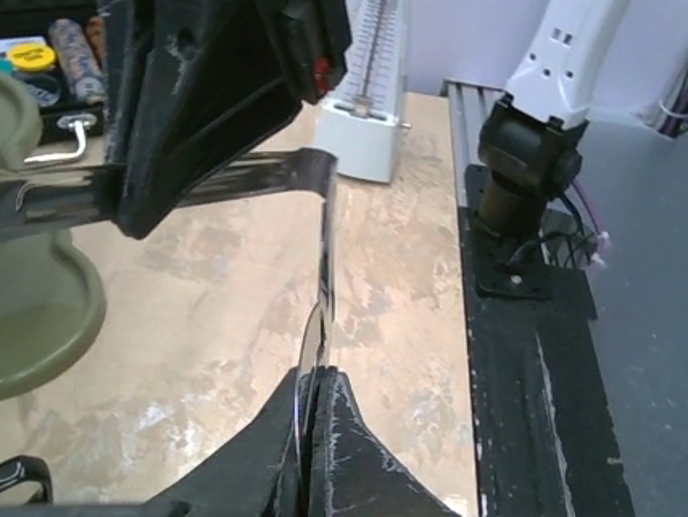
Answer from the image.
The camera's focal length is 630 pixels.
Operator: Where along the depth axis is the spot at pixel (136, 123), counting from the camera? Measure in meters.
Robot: I'd say 0.208 meters.
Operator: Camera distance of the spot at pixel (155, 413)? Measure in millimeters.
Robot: Somewhere near 456 millimeters.
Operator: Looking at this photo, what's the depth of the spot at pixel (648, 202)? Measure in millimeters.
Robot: The spot at pixel (648, 202) sits about 715 millimeters away.
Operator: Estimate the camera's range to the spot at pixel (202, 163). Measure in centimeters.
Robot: Roughly 23.3 centimeters.
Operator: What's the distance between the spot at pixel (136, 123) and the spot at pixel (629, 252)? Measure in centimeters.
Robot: Around 57.2 centimeters, point to point.
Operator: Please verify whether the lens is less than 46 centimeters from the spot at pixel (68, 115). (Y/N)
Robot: N
